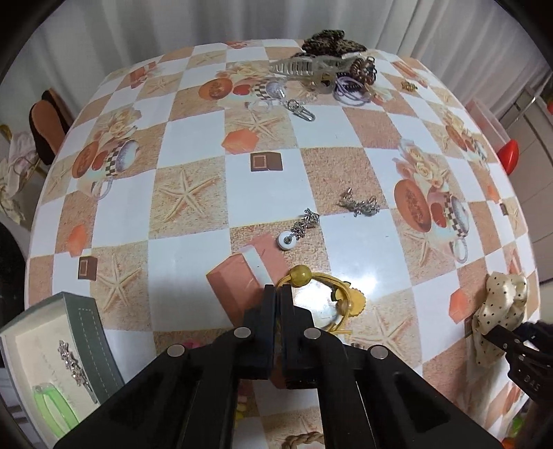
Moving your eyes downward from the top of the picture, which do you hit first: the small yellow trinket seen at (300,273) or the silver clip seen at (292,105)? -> The silver clip.
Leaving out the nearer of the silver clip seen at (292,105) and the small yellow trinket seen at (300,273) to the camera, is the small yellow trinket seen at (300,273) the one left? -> No.
